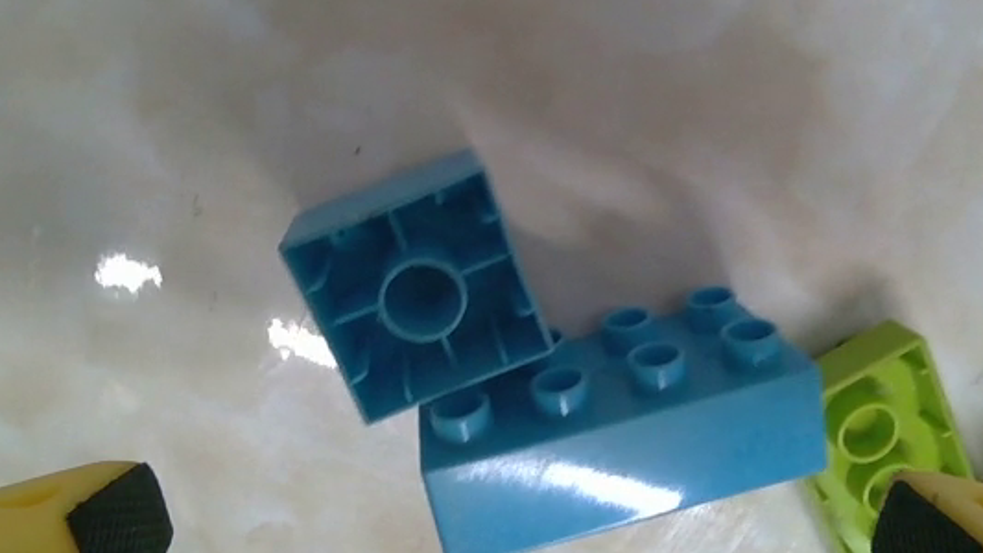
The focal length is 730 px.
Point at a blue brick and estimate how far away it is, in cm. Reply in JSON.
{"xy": [648, 417], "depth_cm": 11.0}
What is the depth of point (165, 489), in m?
0.135
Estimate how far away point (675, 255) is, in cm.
13.7
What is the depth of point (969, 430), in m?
0.159
